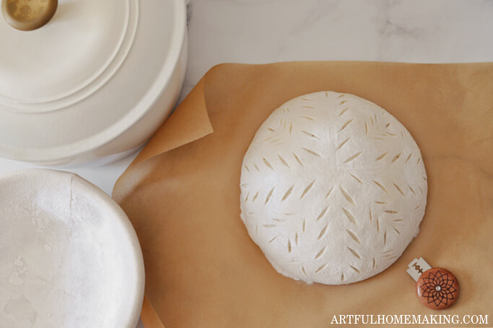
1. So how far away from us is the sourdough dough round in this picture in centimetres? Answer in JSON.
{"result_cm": 58.2}
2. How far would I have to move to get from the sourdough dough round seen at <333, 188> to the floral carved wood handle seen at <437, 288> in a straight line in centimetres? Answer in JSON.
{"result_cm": 16.3}
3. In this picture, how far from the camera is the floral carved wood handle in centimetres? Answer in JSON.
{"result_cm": 61.4}
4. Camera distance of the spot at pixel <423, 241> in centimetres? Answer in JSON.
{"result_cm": 63.6}
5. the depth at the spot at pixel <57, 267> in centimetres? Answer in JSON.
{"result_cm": 62.0}
